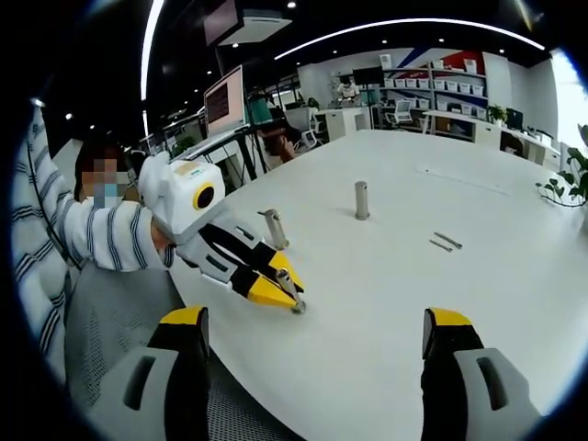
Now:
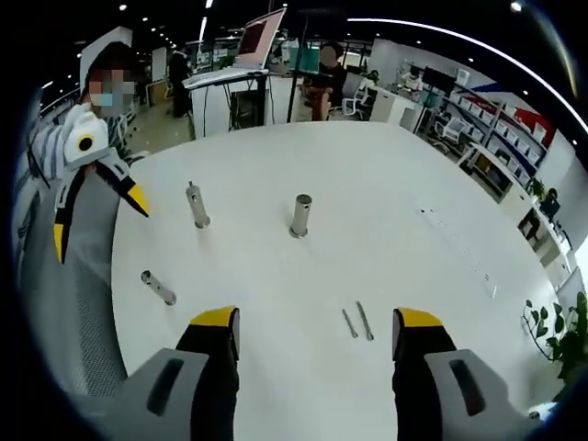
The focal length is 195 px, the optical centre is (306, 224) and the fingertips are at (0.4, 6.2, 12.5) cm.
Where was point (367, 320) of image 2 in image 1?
[448, 238]
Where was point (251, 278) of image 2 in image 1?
[355, 257]
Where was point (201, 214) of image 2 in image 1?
[280, 237]
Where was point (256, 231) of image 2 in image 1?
[333, 230]
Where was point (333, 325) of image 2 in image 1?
[432, 251]
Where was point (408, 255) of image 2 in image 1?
[440, 197]
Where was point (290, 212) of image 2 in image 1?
[346, 207]
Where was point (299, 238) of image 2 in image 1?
[366, 219]
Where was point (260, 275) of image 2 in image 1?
[360, 251]
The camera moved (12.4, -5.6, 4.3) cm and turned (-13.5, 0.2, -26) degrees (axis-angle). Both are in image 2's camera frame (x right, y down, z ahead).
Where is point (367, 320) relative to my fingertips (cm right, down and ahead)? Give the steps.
In image 1: (448, 238)
Lens distortion: too large to triangulate
Depth ≈ 20.7 cm
Right of the camera ≈ 7.3 cm
Down from the camera ≈ 11.5 cm
From the fingertips = (right, down, depth) - fingertips = (7.3, 11.5, 20.7) - (0.4, 6.2, 12.5) = (6.9, 5.3, 8.2) cm
Between the fingers? no
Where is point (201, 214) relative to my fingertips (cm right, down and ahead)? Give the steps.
In image 1: (280, 237)
Lens distortion: too large to triangulate
Depth ≈ 24.7 cm
Right of the camera ≈ -14.8 cm
Down from the camera ≈ -1.5 cm
From the fingertips = (right, down, depth) - fingertips = (-14.8, -1.5, 24.7) - (0.4, 6.2, 12.5) = (-15.2, -7.7, 12.2) cm
Between the fingers? no
